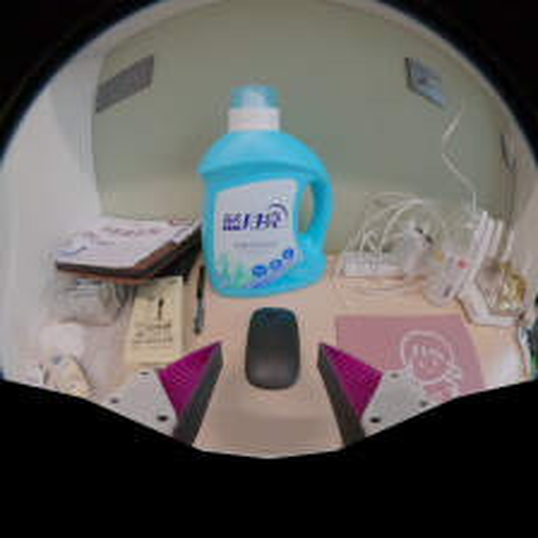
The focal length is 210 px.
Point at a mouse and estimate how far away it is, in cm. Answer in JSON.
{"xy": [272, 361], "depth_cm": 19.4}
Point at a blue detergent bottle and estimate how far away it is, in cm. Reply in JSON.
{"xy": [255, 176], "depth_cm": 20.6}
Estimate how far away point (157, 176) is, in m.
0.338
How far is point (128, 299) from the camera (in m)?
0.279
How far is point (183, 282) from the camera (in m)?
0.305
